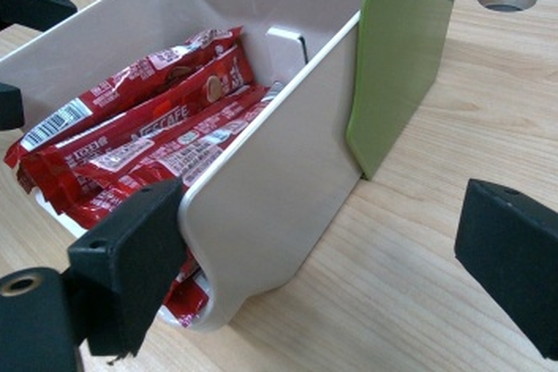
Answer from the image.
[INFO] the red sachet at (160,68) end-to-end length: 6 inches
